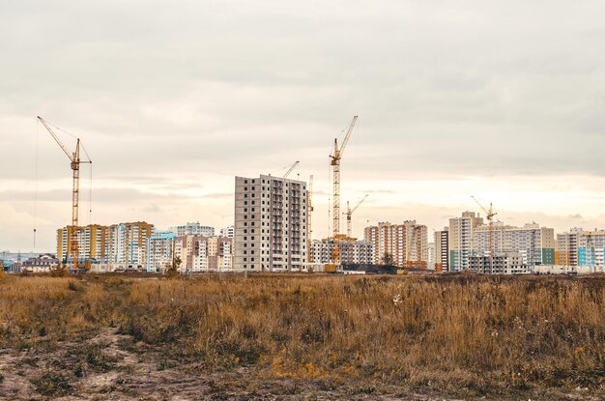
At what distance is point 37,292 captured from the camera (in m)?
26.5

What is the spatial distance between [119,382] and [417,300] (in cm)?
963

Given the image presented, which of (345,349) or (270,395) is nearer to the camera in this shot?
(270,395)

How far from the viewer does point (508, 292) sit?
1889 centimetres

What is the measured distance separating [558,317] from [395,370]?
5.80m

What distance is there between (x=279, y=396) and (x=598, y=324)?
8.42 m

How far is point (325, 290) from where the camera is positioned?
23.3 m

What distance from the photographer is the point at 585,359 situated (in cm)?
1157

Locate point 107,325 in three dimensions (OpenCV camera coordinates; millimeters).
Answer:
(-5647, 3615, 17188)

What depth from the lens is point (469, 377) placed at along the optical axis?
420 inches

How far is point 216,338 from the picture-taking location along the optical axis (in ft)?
46.5

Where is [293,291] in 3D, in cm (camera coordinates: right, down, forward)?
(-38, 375, 2448)

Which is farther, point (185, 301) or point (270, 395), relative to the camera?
point (185, 301)

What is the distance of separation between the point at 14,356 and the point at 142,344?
111 inches

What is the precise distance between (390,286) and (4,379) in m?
14.1

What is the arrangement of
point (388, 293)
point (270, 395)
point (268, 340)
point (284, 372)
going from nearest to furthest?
point (270, 395)
point (284, 372)
point (268, 340)
point (388, 293)

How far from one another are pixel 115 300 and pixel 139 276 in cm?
5128

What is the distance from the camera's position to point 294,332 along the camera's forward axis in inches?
571

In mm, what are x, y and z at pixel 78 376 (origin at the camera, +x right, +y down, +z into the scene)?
(-4249, 3341, 11258)

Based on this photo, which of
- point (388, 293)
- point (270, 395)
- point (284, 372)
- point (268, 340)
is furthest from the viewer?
point (388, 293)

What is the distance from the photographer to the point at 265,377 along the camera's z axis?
1105cm

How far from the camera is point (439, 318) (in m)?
14.6
